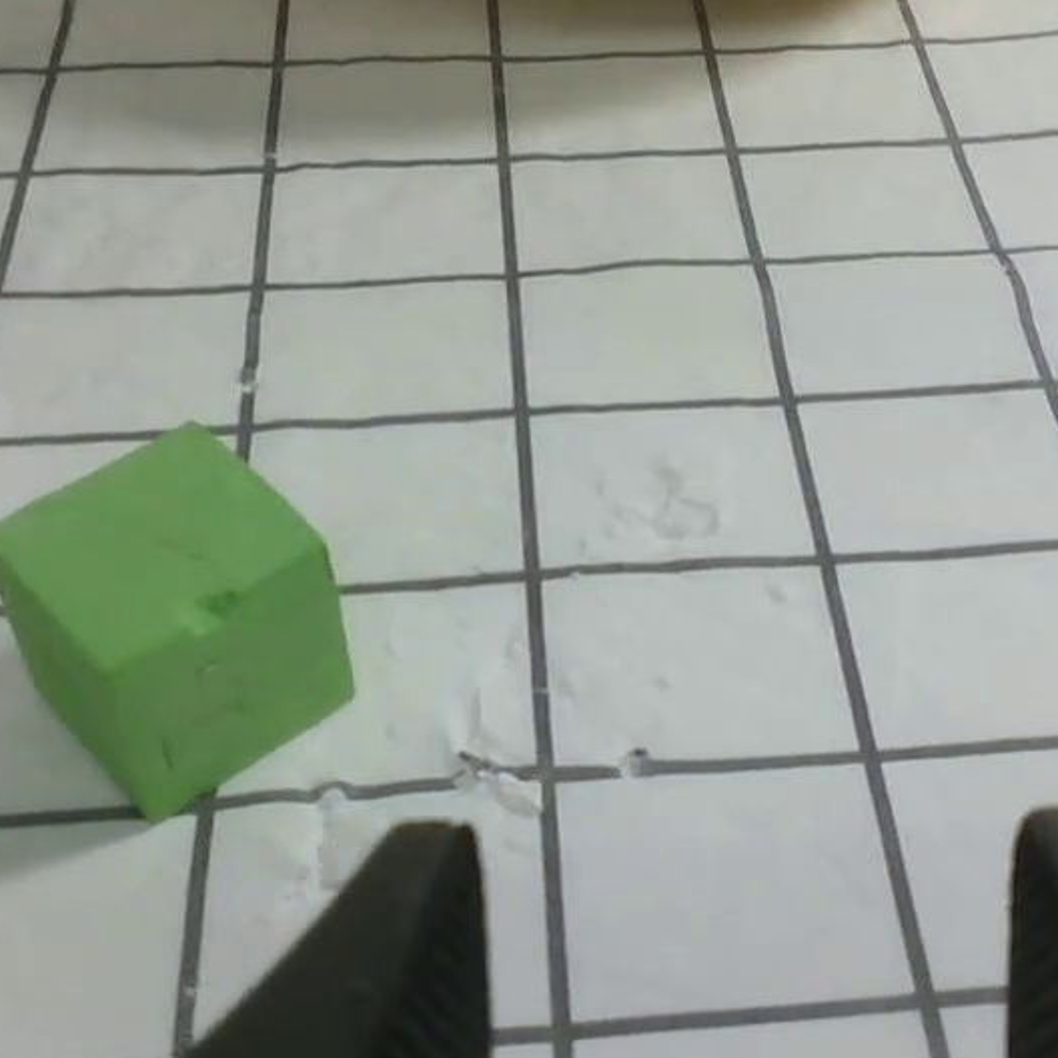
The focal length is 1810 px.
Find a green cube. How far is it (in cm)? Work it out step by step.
Location: (159, 564)
Endpoints: (105, 468), (255, 760)
Size in pixels = √((255 - 105)² + (760 - 468)²) = 328 px
True size ≈ 4.6 cm
Depth = focal length · true size / size in pixels = 1810 · 4.6 / 328 = 25.4 cm
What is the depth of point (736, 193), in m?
0.368
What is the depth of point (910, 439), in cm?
31.5
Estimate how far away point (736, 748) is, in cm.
26.6
